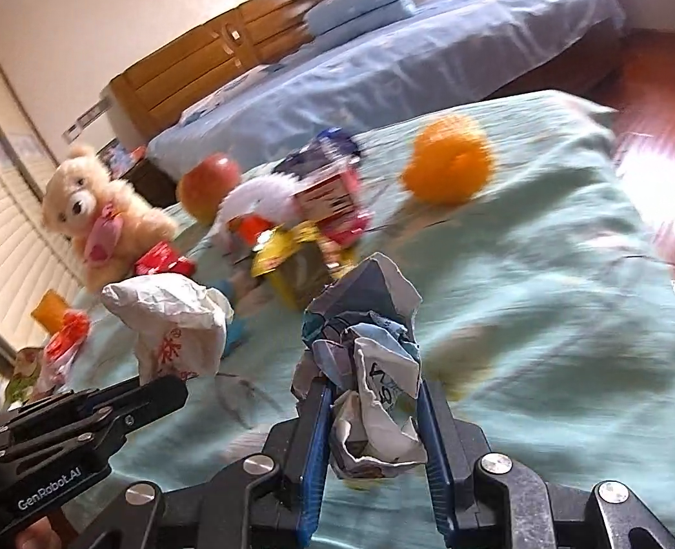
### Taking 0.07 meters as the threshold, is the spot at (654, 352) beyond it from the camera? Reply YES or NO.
YES.

